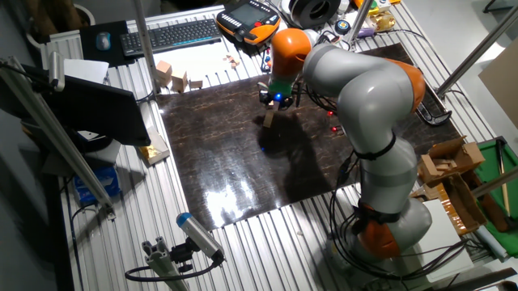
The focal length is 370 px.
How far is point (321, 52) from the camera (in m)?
0.976
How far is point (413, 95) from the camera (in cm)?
82.0
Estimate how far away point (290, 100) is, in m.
1.417
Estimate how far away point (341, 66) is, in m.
0.933
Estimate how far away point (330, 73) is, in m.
0.943
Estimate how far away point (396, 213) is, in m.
0.921
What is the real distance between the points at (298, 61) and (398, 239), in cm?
57.9
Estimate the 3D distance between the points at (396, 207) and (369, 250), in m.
0.139
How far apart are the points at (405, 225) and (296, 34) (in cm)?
62.0
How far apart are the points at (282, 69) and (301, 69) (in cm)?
6.1
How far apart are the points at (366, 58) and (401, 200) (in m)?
0.366
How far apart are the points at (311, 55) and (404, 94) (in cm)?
29.1
